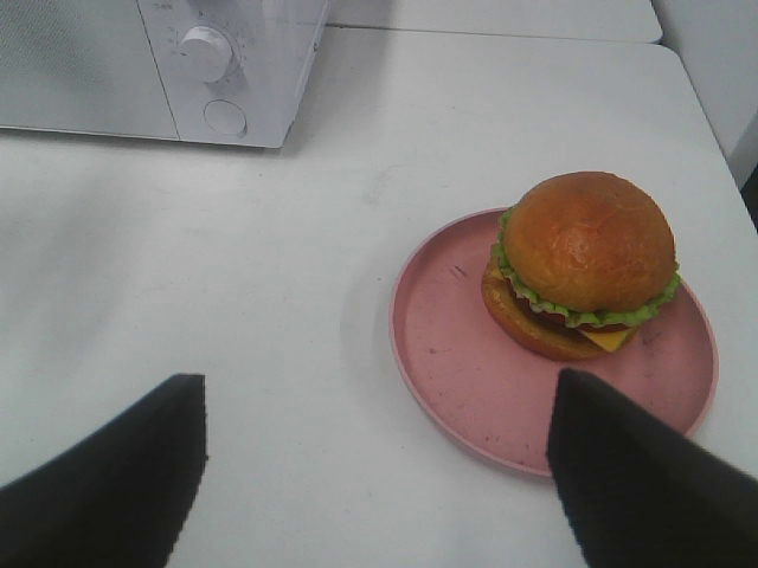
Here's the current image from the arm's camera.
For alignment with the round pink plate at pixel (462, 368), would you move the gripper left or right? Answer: Right, I think.
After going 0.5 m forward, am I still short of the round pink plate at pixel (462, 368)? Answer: No
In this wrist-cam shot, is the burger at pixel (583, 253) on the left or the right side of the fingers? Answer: Right, as far as I can tell.
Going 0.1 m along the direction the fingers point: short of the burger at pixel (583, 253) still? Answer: Yes
